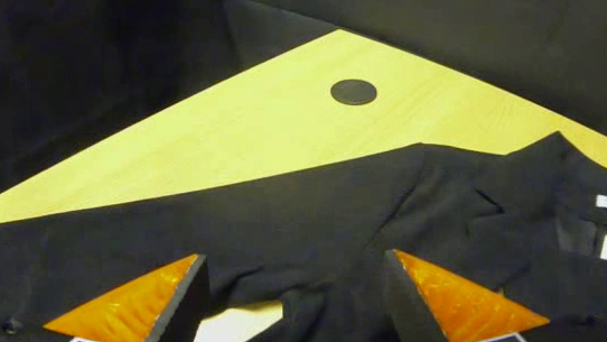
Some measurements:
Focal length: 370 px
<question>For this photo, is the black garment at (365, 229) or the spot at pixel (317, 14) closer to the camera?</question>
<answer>the black garment at (365, 229)</answer>
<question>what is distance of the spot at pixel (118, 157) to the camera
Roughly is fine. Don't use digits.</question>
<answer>three hundred forty-six millimetres</answer>
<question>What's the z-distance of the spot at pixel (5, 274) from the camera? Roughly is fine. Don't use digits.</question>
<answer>two hundred thirty-three millimetres</answer>
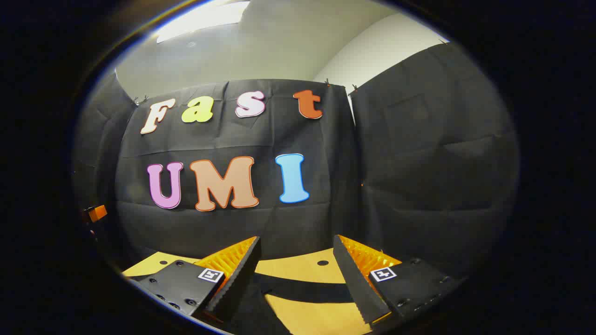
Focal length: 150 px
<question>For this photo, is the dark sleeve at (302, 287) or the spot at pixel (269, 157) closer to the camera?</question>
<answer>the dark sleeve at (302, 287)</answer>
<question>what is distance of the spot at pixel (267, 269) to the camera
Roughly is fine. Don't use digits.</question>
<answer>six hundred millimetres</answer>
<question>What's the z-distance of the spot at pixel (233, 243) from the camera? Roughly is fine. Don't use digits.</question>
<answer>seven hundred thirty-five millimetres</answer>
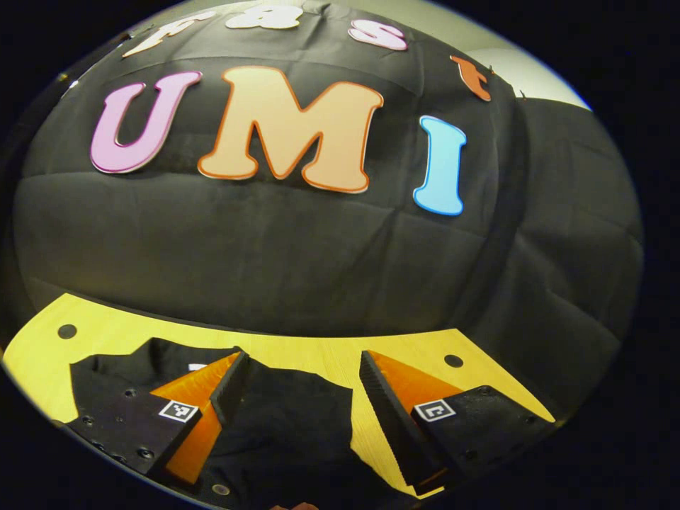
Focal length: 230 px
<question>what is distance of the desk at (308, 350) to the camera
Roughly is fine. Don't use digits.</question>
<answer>four hundred sixteen millimetres</answer>
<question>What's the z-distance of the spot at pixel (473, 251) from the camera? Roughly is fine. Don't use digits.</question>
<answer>five hundred seventy-four millimetres</answer>
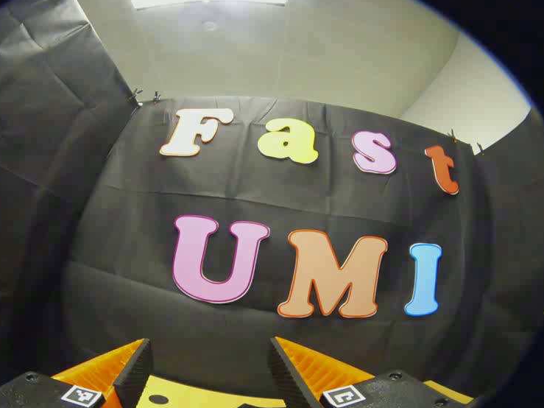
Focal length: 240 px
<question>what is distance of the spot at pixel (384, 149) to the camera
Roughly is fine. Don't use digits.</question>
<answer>eight hundred ninety-six millimetres</answer>
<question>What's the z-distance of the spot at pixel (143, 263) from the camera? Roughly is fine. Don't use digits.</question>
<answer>six hundred fifty-seven millimetres</answer>
